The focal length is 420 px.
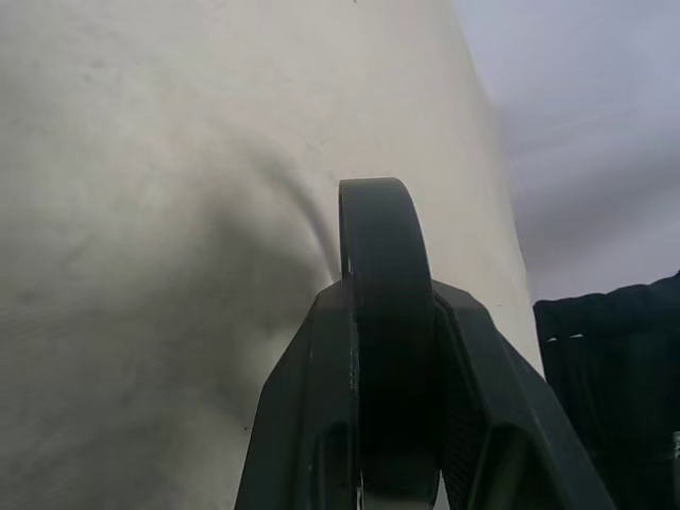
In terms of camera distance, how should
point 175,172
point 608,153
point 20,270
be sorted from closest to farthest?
point 20,270, point 175,172, point 608,153

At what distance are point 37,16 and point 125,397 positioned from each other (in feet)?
0.246

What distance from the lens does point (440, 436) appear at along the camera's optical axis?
0.072 meters

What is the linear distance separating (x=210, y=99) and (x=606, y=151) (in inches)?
36.77

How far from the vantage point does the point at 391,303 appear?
0.072 metres

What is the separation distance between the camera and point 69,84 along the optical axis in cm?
8.1

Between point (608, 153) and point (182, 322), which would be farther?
point (608, 153)

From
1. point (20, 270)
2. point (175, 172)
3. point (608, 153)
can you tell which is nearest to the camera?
point (20, 270)

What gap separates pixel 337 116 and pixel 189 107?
0.289 feet

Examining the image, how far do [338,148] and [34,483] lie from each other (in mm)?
145

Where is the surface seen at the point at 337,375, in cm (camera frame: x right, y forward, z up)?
(0.0, 6.1, -1.7)

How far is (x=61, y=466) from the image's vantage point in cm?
6.5

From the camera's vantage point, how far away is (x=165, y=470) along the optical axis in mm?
77

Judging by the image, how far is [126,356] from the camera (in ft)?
0.252

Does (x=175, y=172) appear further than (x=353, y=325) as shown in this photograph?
Yes

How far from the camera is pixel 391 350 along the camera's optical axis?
0.070 m

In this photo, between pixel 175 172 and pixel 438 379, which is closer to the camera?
pixel 438 379

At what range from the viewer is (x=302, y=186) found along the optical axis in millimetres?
140

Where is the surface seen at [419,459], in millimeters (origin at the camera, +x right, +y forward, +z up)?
(14, 73, -35)

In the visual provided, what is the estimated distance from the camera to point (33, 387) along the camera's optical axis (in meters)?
0.065

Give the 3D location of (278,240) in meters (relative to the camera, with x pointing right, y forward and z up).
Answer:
(-0.017, 0.121, 0.006)

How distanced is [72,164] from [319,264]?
0.075 m

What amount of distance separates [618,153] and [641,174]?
72 mm
